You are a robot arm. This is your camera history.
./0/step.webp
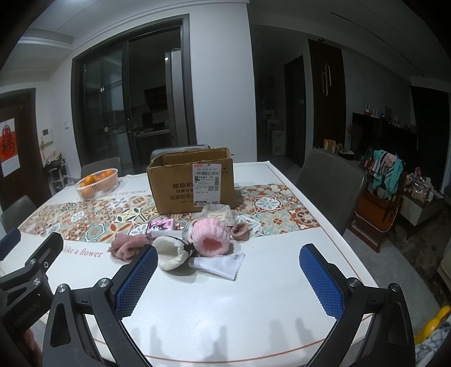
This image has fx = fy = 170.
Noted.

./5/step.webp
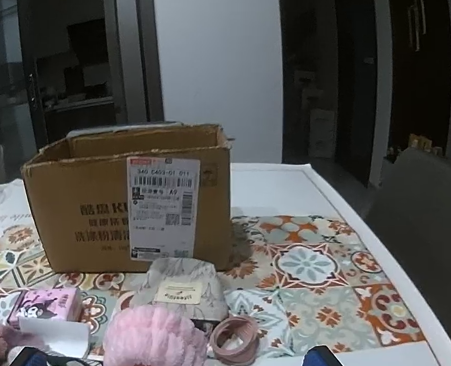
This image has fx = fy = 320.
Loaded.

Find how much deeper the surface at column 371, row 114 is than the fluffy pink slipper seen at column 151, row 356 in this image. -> about 8 ft
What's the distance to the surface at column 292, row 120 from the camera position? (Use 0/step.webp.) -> about 10 ft
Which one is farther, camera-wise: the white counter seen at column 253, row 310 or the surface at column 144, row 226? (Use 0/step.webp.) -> the surface at column 144, row 226
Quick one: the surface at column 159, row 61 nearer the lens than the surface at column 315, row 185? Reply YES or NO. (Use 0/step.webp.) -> NO
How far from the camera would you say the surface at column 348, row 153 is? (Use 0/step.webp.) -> about 7 ft
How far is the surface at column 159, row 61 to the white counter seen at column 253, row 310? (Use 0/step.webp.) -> about 13 ft
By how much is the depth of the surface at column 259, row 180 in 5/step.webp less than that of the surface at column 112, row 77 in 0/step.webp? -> 2 ft
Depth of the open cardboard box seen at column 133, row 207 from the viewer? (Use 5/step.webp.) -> about 1 ft
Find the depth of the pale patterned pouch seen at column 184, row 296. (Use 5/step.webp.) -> about 1 ft
